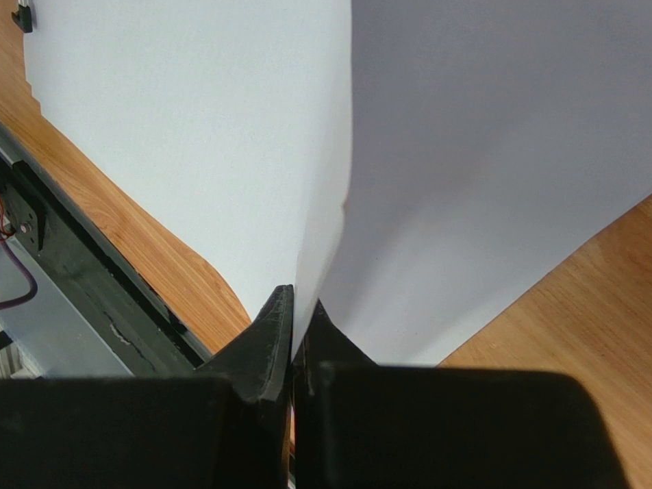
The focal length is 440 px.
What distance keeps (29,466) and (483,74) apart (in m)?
0.15

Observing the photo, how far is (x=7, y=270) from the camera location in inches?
22.06

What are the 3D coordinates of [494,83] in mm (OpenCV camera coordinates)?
(51, -50, 139)

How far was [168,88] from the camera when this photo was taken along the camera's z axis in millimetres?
223

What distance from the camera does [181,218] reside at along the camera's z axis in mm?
272

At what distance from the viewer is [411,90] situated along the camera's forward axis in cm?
15.4

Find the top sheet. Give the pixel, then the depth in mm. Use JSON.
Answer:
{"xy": [519, 152], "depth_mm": 144}

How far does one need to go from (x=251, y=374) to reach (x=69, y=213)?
0.38m

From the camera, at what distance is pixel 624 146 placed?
0.423ft

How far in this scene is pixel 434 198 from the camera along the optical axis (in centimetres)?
16.8

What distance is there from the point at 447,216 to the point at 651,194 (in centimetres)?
6.0

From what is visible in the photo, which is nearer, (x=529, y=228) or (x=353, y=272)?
(x=529, y=228)

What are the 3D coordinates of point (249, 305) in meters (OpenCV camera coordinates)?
(-0.048, 0.038, 0.274)

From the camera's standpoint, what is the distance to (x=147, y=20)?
0.21 m

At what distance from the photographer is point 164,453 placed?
0.096 ft

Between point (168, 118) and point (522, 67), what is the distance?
0.18 meters

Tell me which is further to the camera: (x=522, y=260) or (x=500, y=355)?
(x=500, y=355)

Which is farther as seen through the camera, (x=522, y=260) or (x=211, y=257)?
(x=211, y=257)
